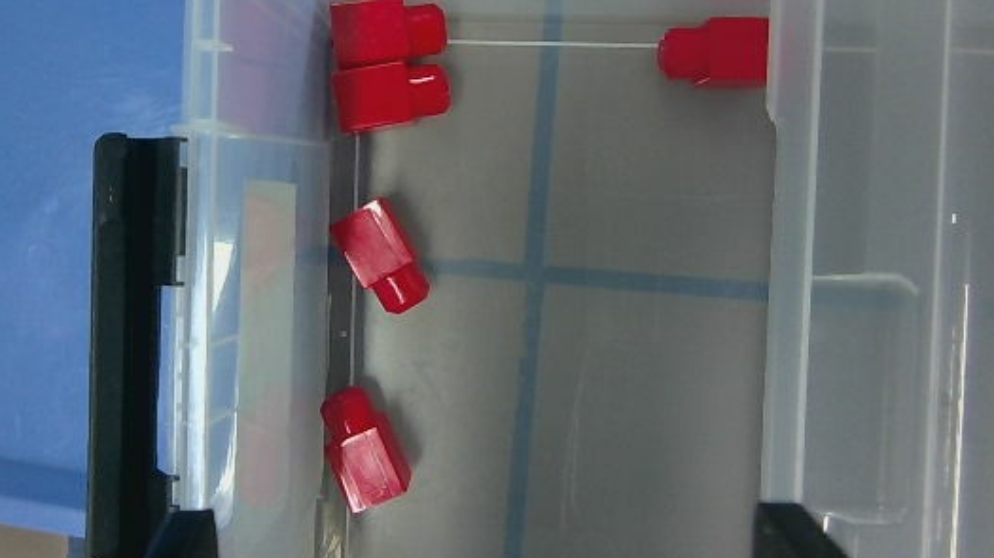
Does the red block @ (362, 451) sit on the left-hand side of the gripper in this picture?

Yep

how far ahead of the gripper tips is the red block @ (362, 451) along its axis
[millimeters] Reply in plain English.

About 271 millimeters along the axis.

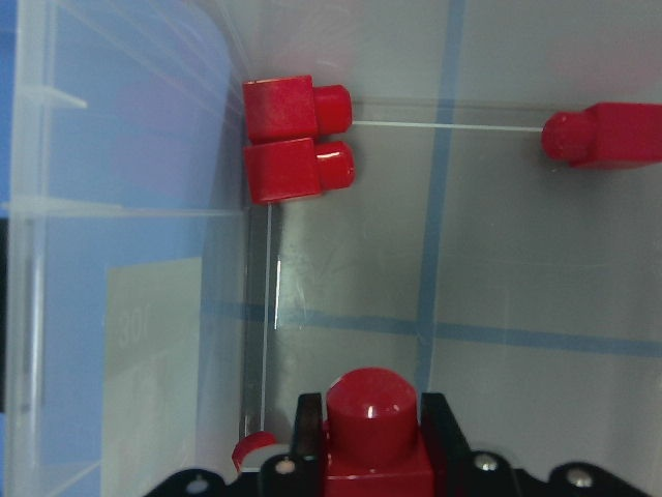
Does the red block @ (610, 135) sit on the left-hand side of the gripper in this picture?

Nope

how far ahead of the gripper tips is the red block @ (610, 135) along its axis
[millimeters] Reply in plain English.

About 106 millimeters along the axis.

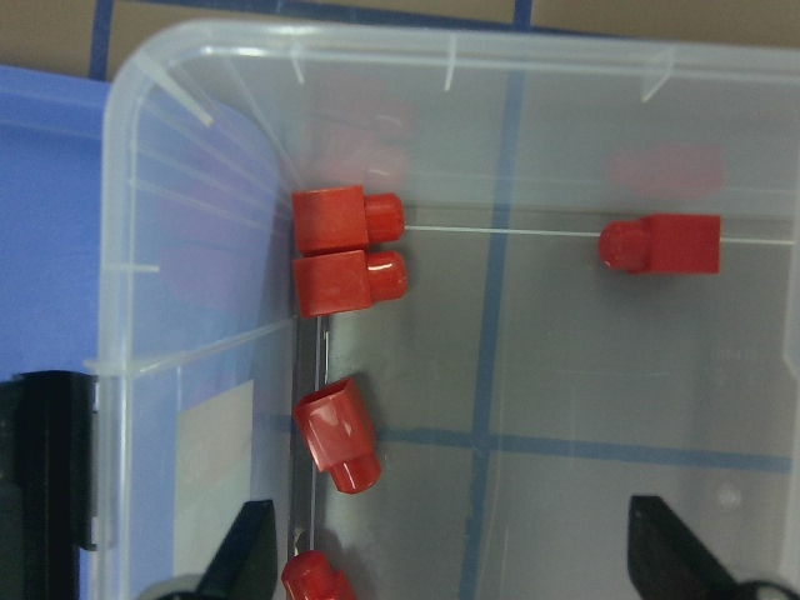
Does the red block @ (665, 244) sit on the left-hand side of the gripper in this picture?

Nope

how far ahead of the gripper tips is the red block @ (665, 244) along its axis
[millimeters] Reply in plain English.

About 151 millimeters along the axis.

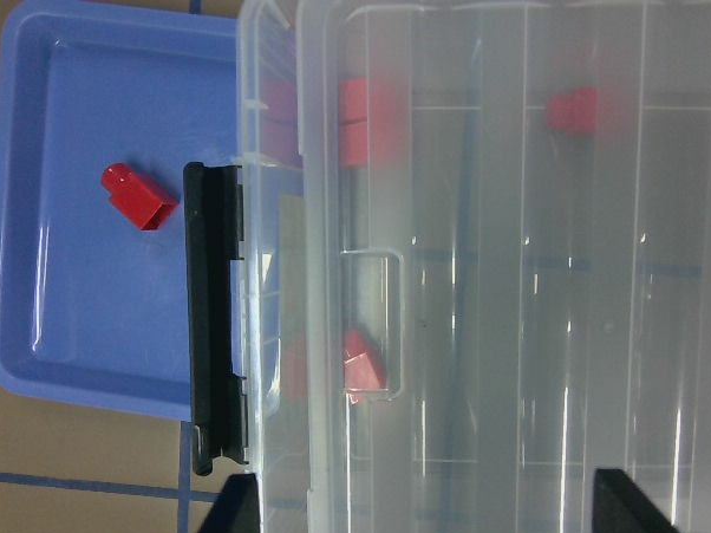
Does the red block @ (136, 195) sit on the left-hand side of the gripper in this picture?

Yep

how far ahead of the gripper tips is the red block @ (136, 195) along its axis
[millimeters] Reply in plain English.

About 299 millimeters along the axis.

